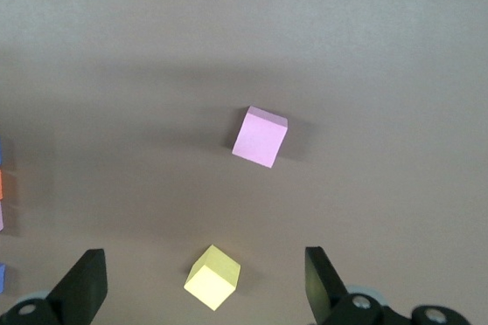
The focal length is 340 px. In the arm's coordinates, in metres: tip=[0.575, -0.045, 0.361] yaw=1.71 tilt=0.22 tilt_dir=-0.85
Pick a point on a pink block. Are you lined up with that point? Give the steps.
Pink block: pixel (262, 133)
Going straight down, the gripper lands at: (260, 121)
Error right in the picture ≈ 0.004 m
Error up in the picture ≈ -0.017 m
Picture right, in the arm's axes = (cos(yaw), sin(yaw)) = (cos(1.71), sin(1.71)) = (-0.139, 0.990)
Picture up, in the arm's axes = (-sin(yaw), cos(yaw)) = (-0.990, -0.139)
Move = error right × picture right + error up × picture up = 0.004 × (-0.139, 0.990) + (-0.017) × (-0.990, -0.139) = (0.016, 0.006) m
Target = tip + move = (0.575, -0.045) + (0.016, 0.006) = (0.591, -0.039) m
Distance to move = √(0.016² + 0.006²) = 0.017 m
Lined up (within 0.02 m)? 0.017 < 0.02, so yes
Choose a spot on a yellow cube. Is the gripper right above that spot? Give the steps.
Yellow cube: pixel (212, 281)
Going straight down, the gripper lands at: (260, 121)
Error right in the picture ≈ -0.073 m
Error up in the picture ≈ -0.262 m
Picture right, in the arm's axes = (cos(yaw), sin(yaw)) = (cos(1.71), sin(1.71)) = (-0.139, 0.990)
Picture up, in the arm's axes = (-sin(yaw), cos(yaw)) = (-0.990, -0.139)
Move = error right × picture right + error up × picture up = -0.073 × (-0.139, 0.990) + (-0.262) × (-0.990, -0.139) = (0.270, -0.036) m
Target = tip + move = (0.575, -0.045) + (0.270, -0.036) = (0.845, -0.081) m
Distance to move = √(0.270² + (-0.036)²) = 0.272 m
Lined up (within 0.02 m)? 0.272 ≥ 0.02, so no
